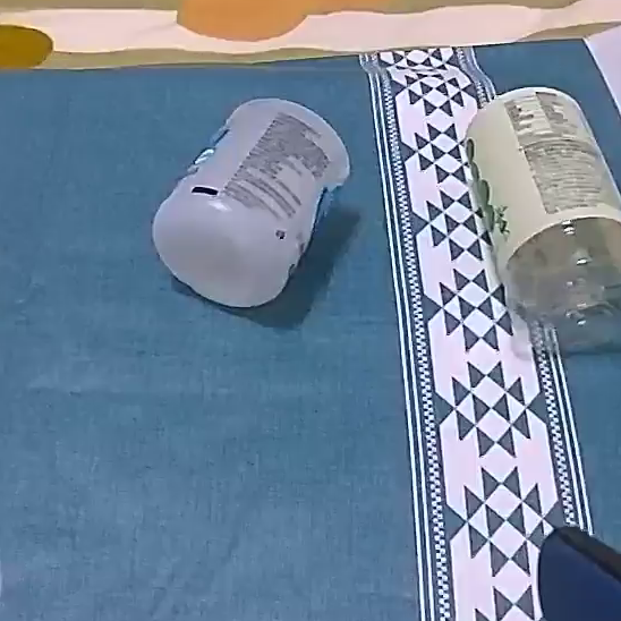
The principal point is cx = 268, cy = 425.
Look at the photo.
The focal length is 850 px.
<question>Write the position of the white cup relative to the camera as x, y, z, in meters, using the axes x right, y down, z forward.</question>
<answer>(-0.003, -0.053, 0.321)</answer>
